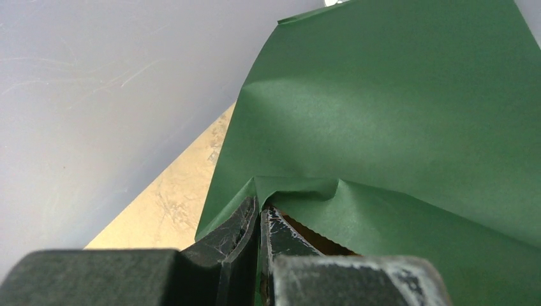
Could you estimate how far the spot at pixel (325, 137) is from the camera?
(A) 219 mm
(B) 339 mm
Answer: A
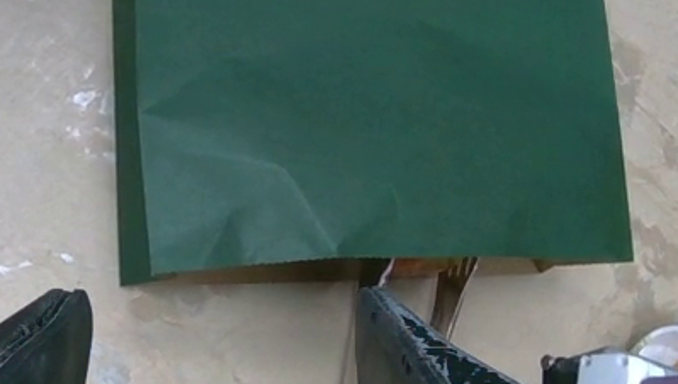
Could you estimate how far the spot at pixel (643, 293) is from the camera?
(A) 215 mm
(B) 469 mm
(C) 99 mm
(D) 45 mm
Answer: B
